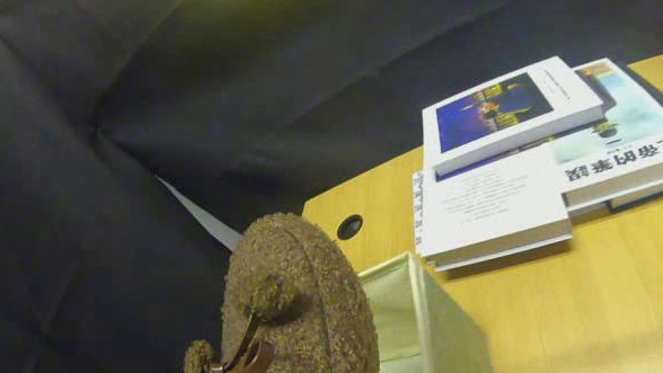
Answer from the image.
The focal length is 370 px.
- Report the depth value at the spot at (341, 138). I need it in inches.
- Looks like 30 inches.
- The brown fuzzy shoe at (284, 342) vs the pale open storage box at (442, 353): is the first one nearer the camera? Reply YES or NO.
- YES
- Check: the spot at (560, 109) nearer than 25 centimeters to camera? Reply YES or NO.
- NO
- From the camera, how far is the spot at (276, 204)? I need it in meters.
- 0.91 meters, roughly.
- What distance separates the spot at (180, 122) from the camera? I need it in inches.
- 31 inches from the camera.
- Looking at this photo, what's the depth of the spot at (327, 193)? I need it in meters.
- Roughly 0.78 meters.
